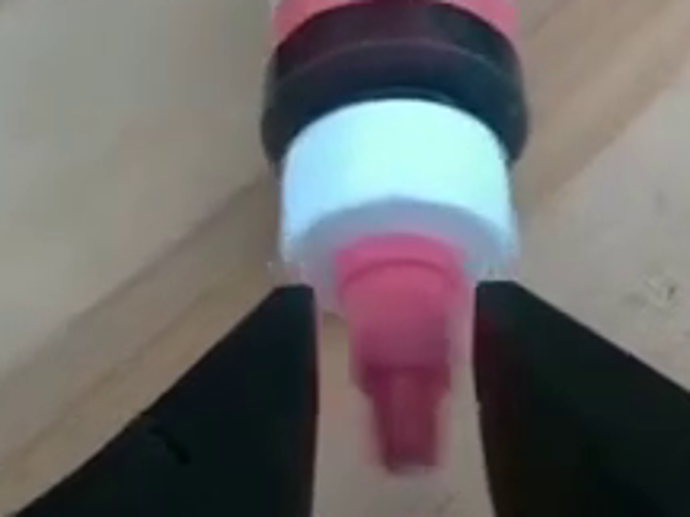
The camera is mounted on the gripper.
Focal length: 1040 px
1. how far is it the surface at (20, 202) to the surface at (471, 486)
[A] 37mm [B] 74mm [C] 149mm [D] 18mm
B
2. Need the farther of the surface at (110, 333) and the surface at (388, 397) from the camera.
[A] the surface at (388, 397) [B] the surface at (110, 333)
B
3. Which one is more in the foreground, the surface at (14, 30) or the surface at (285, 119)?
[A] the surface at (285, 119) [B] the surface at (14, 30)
A
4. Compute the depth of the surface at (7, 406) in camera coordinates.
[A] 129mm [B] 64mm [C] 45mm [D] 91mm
A
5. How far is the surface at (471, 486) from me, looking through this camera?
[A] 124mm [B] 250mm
A
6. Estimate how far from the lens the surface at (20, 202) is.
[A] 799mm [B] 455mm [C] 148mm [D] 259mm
C
